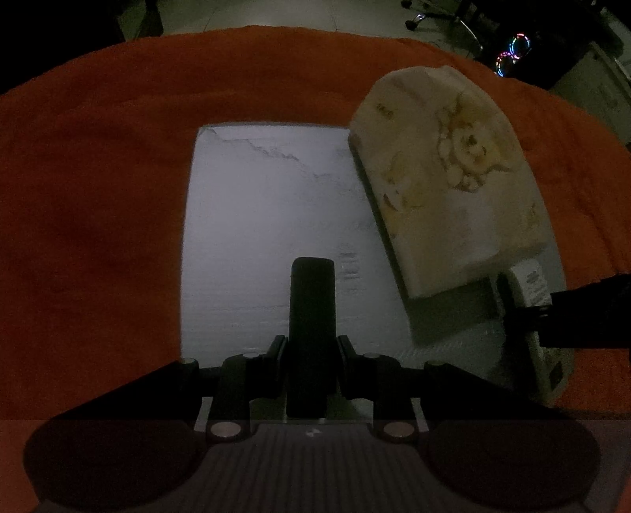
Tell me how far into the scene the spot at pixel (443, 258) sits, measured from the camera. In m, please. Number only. 0.155
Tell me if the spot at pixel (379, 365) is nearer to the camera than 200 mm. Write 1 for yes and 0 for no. 1
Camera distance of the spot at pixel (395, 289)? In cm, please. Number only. 19.2
